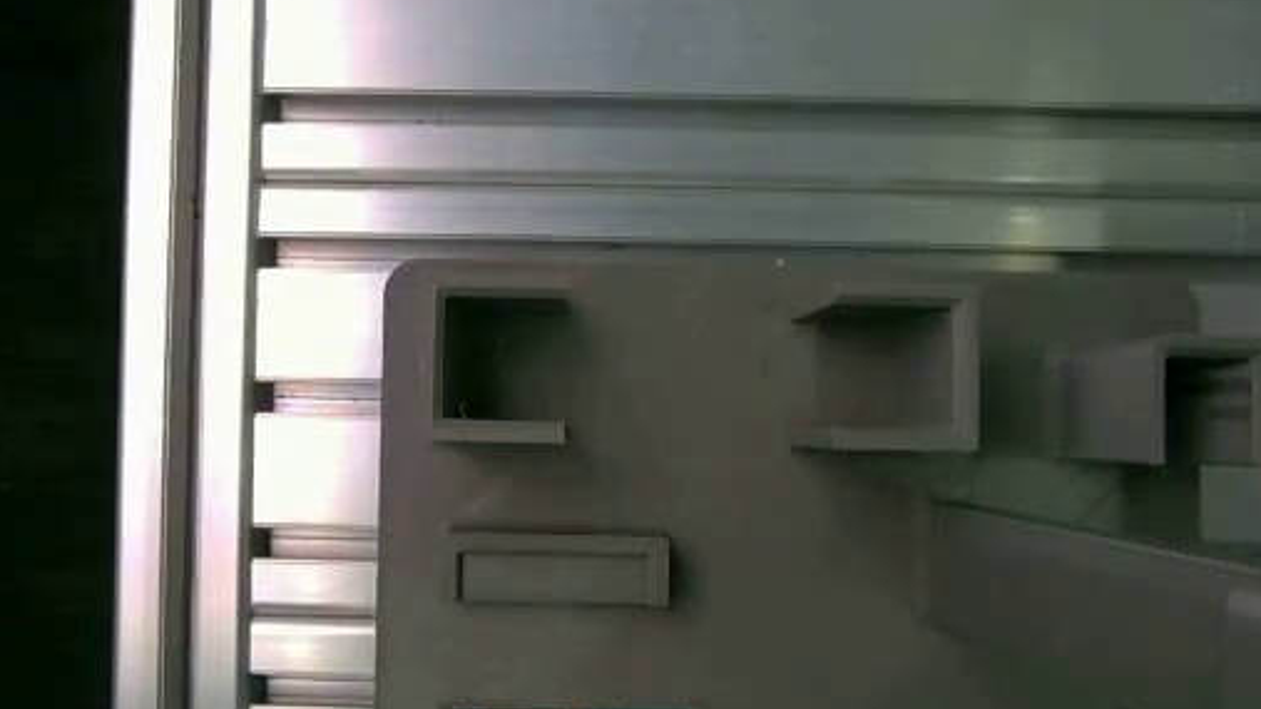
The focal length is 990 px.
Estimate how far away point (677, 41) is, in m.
0.270
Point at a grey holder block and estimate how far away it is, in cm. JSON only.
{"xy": [896, 342], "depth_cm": 25.2}
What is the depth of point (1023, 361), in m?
0.260
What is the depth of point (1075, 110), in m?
0.268
